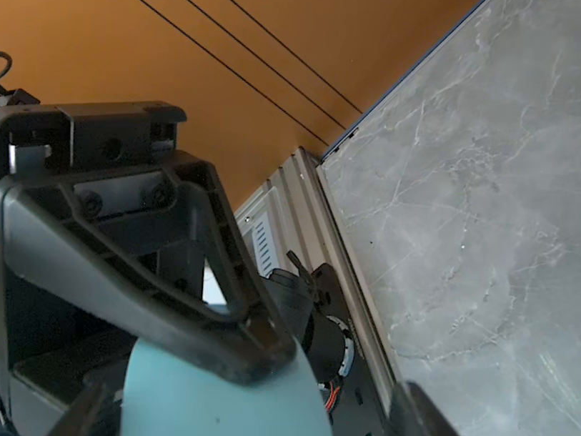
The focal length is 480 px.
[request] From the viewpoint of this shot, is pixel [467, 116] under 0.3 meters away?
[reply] nope
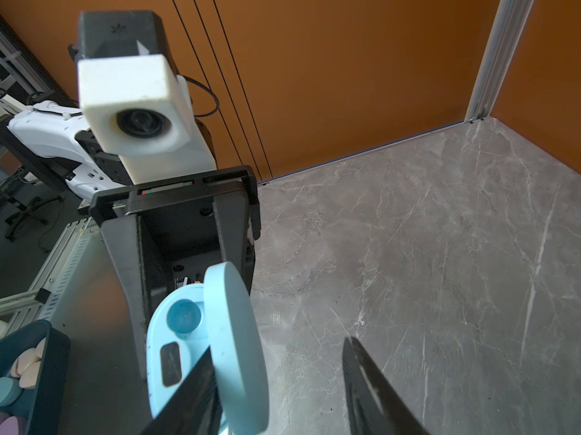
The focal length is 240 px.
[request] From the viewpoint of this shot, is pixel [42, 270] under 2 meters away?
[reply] yep
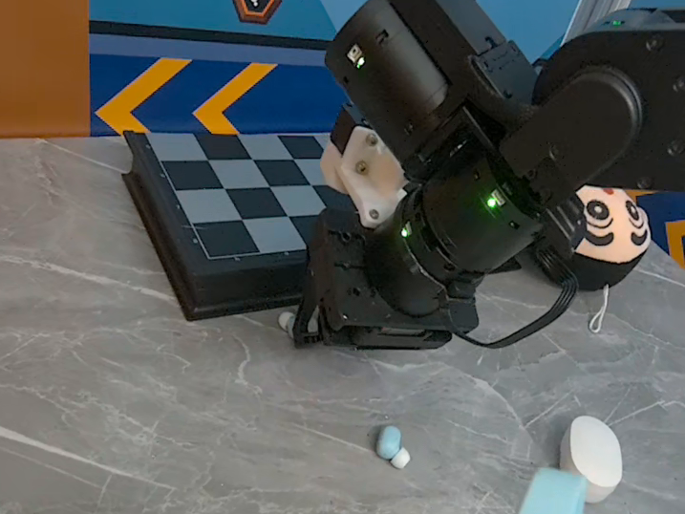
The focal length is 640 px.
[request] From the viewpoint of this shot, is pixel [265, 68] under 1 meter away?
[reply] yep
